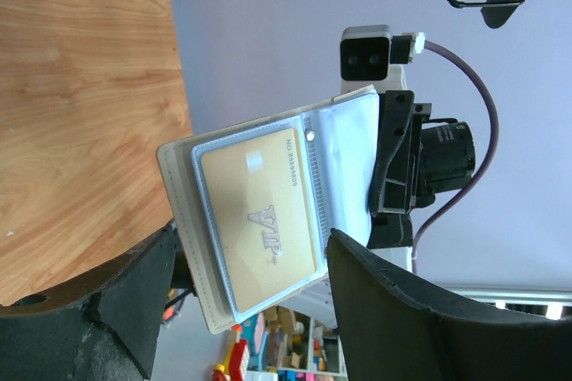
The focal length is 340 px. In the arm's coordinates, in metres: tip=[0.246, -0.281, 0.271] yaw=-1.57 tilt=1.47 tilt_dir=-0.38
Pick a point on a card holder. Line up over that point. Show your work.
Card holder: at (180, 213)
Going straight down, the gripper lands at: (194, 236)
Offset right in the image ≈ -0.005 m
Offset up in the image ≈ 0.010 m
Image right, in the arm's axes = (cos(yaw), sin(yaw)) = (cos(-1.57), sin(-1.57)) = (0.001, -1.000)
Image up, in the arm's axes = (-sin(yaw), cos(yaw)) = (1.000, 0.001)
Move = offset right × image right + offset up × image up = -0.005 × (0.001, -1.000) + 0.010 × (1.000, 0.001) = (0.010, 0.005) m
New position = tip + move = (0.246, -0.281) + (0.010, 0.005) = (0.256, -0.276) m
Distance to move = √(0.010² + 0.005²) = 0.011 m
Lined up before moving (within 0.02 m)? 0.011 < 0.02, so yes
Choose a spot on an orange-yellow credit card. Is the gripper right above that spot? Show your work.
Orange-yellow credit card: at (260, 218)
Going straight down, the gripper lands at: (194, 236)
Offset right in the image ≈ 0.021 m
Offset up in the image ≈ 0.012 m
Image right, in the arm's axes = (cos(yaw), sin(yaw)) = (cos(-1.57), sin(-1.57)) = (0.001, -1.000)
Image up, in the arm's axes = (-sin(yaw), cos(yaw)) = (1.000, 0.001)
Move = offset right × image right + offset up × image up = 0.021 × (0.001, -1.000) + 0.012 × (1.000, 0.001) = (0.012, -0.021) m
New position = tip + move = (0.246, -0.281) + (0.012, -0.021) = (0.258, -0.302) m
Distance to move = √(0.012² + (-0.021)²) = 0.024 m
Lined up (within 0.02 m)? 0.024 ≥ 0.02, so no
